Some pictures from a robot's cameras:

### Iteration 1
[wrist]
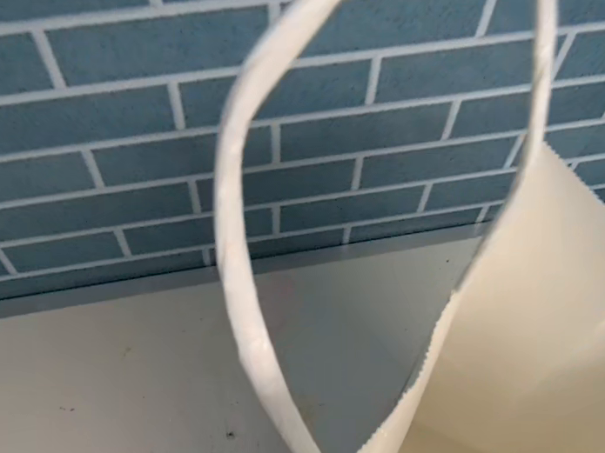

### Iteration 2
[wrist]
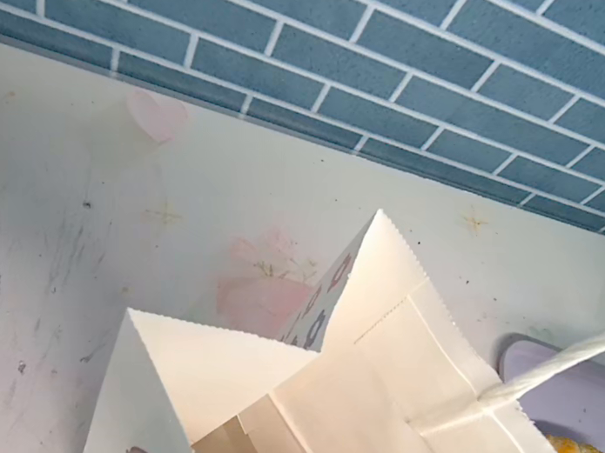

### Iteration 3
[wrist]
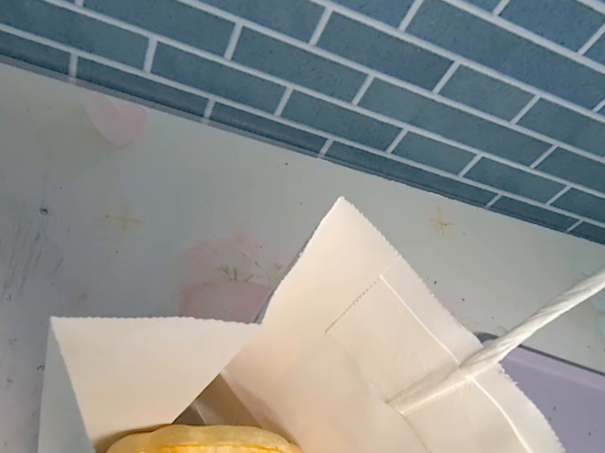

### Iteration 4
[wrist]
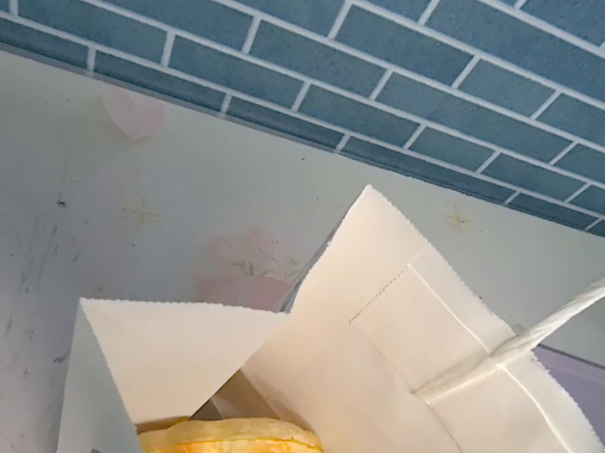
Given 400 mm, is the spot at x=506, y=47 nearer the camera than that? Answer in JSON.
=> {"result": false}
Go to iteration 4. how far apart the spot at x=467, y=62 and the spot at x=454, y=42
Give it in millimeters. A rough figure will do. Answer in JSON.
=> {"result_mm": 25}
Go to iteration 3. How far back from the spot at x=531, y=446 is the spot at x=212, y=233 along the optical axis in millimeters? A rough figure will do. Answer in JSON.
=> {"result_mm": 358}
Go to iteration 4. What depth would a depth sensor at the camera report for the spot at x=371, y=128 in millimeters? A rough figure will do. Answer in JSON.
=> {"result_mm": 642}
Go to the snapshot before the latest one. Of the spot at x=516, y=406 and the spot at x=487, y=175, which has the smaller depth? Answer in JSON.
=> {"result": "spot at x=516, y=406"}
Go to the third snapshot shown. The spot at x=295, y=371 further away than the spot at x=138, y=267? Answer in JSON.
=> {"result": false}
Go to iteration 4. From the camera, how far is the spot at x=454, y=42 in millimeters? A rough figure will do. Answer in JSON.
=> {"result_mm": 568}
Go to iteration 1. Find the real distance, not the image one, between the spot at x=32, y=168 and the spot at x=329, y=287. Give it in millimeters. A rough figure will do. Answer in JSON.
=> {"result_mm": 241}
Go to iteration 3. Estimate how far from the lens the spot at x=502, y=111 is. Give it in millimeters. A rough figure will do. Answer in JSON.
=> {"result_mm": 632}
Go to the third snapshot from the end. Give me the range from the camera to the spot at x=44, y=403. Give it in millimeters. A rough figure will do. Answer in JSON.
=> {"result_mm": 388}
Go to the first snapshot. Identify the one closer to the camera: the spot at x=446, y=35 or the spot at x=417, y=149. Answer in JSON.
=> {"result": "spot at x=446, y=35"}
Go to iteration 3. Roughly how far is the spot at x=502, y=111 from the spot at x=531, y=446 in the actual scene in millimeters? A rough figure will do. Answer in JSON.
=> {"result_mm": 507}
